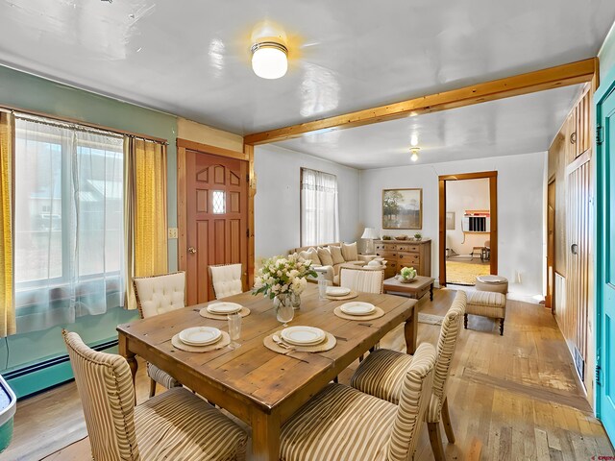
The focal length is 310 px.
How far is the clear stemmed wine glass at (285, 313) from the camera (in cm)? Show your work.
Endpoints: (285, 296), (285, 326)
Real size ≈ 17.9 cm
Size in the image = 326 - 296 = 30 px
Depth = focal length * real size / size in the image = 310 * 17.9 / 30 = 185.0 cm
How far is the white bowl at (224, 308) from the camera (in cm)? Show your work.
Endpoints: (206, 308), (242, 307)
Real size ≈ 24.1 cm
Size in the image = sqrt((242 - 206)^2 + (308 - 307)^2) = 36 px
Depth = focal length * real size / size in the image = 310 * 24.1 / 36 = 207.5 cm
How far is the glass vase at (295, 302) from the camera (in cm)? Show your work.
Endpoints: (296, 292), (296, 310)
Real size ≈ 11.9 cm
Size in the image = 310 - 292 = 18 px
Depth = focal length * real size / size in the image = 310 * 11.9 / 18 = 204.9 cm
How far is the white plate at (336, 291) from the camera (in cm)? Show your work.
Endpoints: (325, 291), (350, 292)
Real size ≈ 19.5 cm
Size in the image = sqrt((350 - 325)^2 + (292 - 291)^2) = 25 px
Depth = focal length * real size / size in the image = 310 * 19.5 / 25 = 241.8 cm
